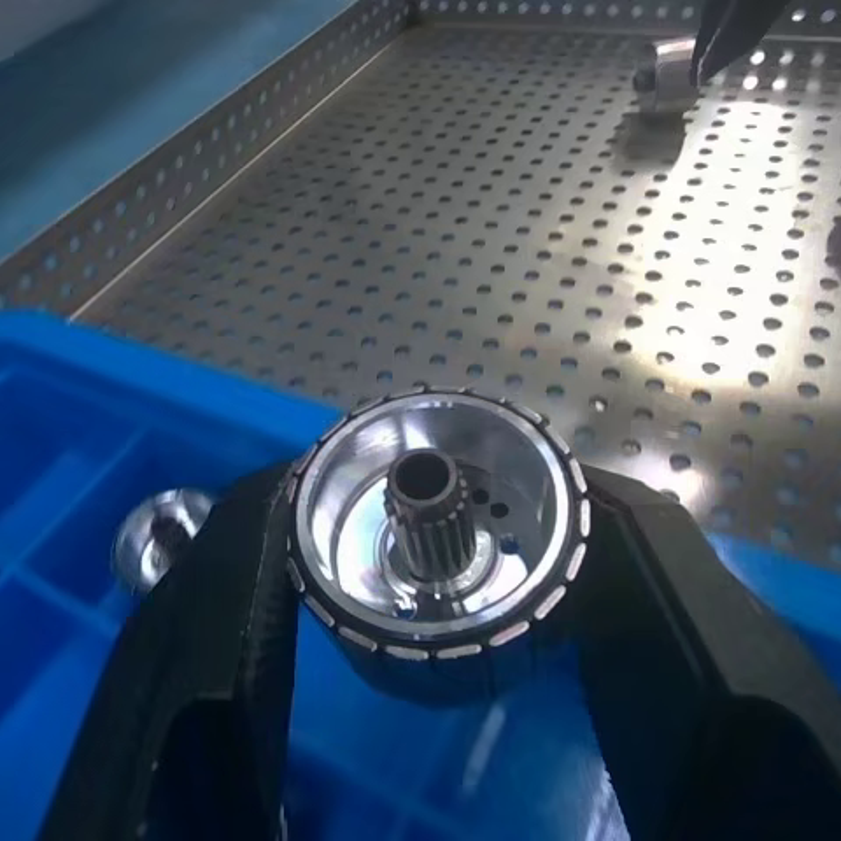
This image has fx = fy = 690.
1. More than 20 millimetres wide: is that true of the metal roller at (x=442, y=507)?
yep
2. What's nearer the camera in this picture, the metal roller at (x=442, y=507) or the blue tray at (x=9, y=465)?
the metal roller
